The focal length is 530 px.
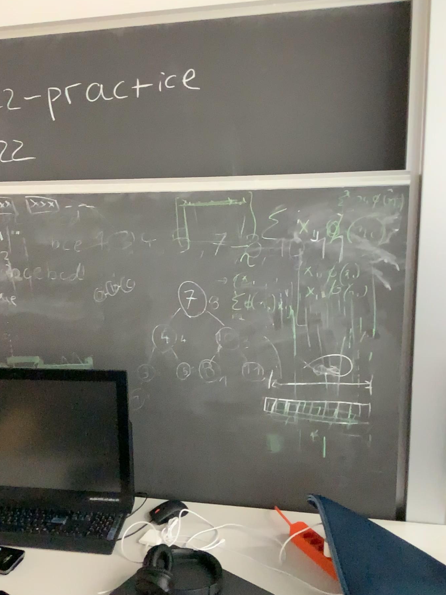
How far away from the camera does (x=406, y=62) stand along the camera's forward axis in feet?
4.34

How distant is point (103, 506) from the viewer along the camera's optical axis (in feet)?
4.63

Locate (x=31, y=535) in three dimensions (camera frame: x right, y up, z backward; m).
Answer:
(-0.50, -0.63, -1.40)

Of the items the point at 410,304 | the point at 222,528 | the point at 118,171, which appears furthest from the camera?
the point at 118,171

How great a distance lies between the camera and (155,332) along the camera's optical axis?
150 cm

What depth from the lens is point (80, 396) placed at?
1.36 meters

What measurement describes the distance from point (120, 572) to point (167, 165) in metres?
1.07

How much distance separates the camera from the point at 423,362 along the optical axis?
1.36 meters

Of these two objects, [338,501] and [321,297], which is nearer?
[321,297]

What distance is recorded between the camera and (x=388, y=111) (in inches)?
53.5

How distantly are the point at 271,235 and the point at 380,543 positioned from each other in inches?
30.0

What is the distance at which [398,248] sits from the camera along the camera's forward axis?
4.33ft

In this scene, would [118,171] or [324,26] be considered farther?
[118,171]

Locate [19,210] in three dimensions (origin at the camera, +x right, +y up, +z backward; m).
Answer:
(-0.59, 0.25, -1.52)

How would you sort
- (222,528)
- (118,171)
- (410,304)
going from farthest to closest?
(118,171) > (222,528) > (410,304)

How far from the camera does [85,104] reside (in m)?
1.52

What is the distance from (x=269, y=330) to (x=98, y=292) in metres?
0.50

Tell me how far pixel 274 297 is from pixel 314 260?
0.47 ft

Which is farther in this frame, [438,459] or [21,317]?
[21,317]

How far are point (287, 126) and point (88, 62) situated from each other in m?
0.60

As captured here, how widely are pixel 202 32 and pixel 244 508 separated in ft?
4.38

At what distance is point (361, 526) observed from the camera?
1197 millimetres

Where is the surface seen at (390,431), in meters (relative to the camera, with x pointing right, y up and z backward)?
(0.45, -0.36, -1.42)
